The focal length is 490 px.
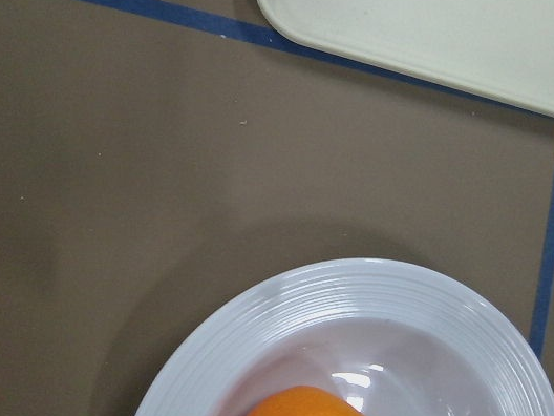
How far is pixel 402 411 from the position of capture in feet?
0.836

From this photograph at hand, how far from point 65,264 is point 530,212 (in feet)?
0.839

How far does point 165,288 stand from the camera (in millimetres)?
241

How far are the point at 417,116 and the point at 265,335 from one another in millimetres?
146

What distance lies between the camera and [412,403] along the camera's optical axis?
255 mm

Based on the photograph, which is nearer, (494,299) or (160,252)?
(160,252)

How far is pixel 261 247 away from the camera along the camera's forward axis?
0.826ft

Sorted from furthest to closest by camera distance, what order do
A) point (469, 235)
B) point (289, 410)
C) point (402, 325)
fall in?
point (469, 235)
point (402, 325)
point (289, 410)

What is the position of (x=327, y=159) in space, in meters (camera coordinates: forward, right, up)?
(0.261, 0.027, 0.026)

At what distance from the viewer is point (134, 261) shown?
238mm

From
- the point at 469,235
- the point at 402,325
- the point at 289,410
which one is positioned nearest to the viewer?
the point at 289,410

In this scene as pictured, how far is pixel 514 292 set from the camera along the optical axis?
28.4cm

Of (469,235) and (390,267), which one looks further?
(469,235)

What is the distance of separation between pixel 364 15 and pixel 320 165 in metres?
0.084

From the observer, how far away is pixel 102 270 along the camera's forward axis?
235 mm

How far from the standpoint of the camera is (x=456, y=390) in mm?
249

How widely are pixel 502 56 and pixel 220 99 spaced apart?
0.161 meters

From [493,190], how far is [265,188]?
0.132 meters

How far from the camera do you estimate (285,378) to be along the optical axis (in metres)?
0.233

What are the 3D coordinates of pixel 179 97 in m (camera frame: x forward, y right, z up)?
(0.244, -0.049, 0.056)

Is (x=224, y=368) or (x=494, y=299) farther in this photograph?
(x=494, y=299)

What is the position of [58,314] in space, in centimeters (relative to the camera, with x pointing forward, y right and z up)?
(23.0, -10.4, -5.1)

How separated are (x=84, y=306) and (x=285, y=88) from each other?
149mm
